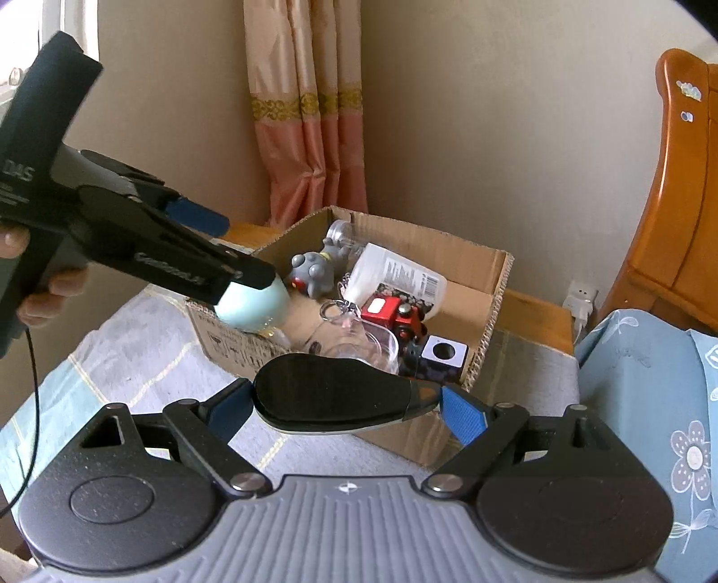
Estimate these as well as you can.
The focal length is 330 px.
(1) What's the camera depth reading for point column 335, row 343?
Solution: From the lens, point column 335, row 343 is about 30.6 centimetres away.
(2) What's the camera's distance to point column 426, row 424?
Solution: Point column 426, row 424 is at a depth of 20.0 centimetres.
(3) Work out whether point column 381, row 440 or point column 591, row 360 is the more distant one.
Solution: Comparing point column 591, row 360 and point column 381, row 440, the more distant object is point column 591, row 360.
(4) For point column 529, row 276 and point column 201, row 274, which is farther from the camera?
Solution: Measured from the camera, the farther of point column 529, row 276 and point column 201, row 274 is point column 529, row 276.
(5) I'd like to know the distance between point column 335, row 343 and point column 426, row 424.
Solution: The distance of point column 335, row 343 from point column 426, row 424 is about 12.9 centimetres.
